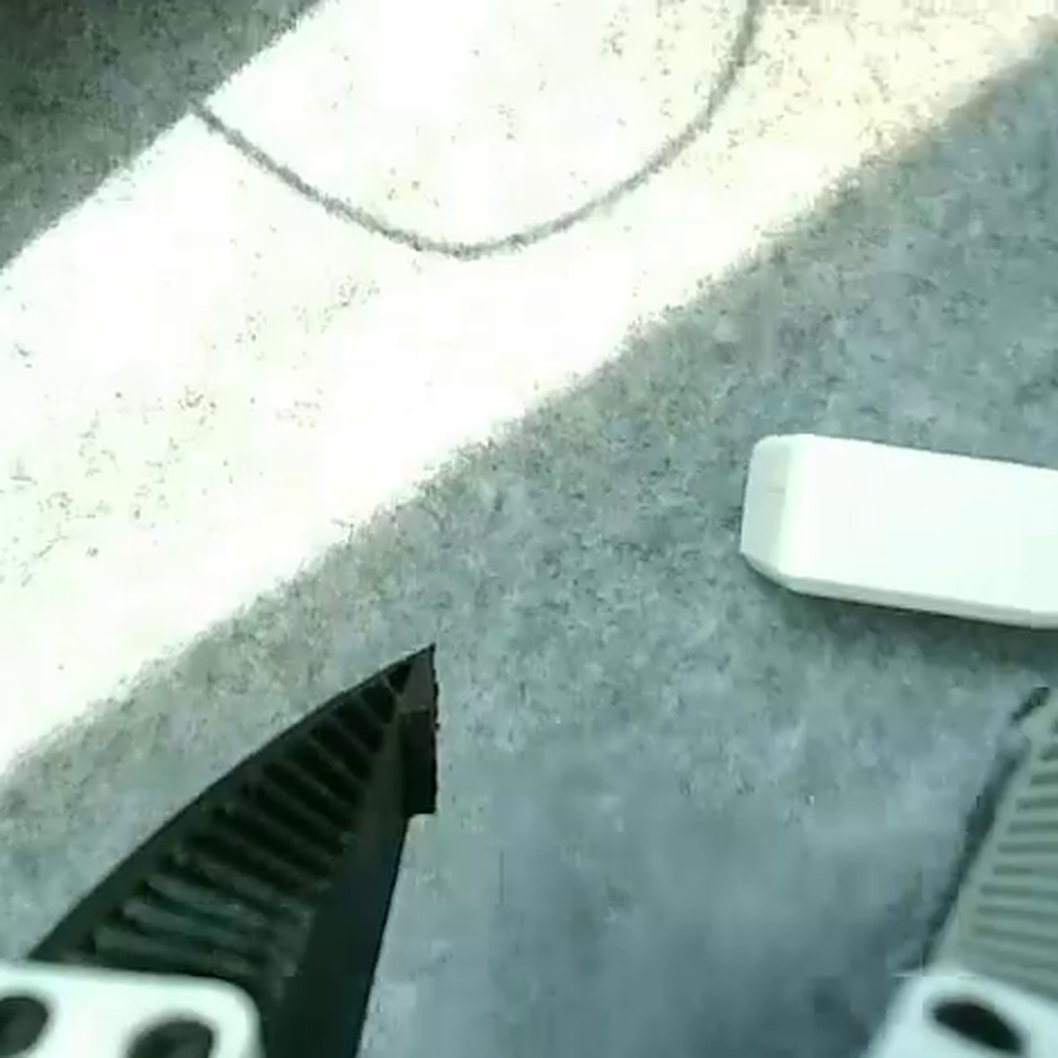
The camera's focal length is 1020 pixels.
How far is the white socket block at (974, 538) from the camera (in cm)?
13.6
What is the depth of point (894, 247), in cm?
16.4
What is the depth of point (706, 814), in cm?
16.6
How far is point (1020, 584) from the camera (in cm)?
13.4
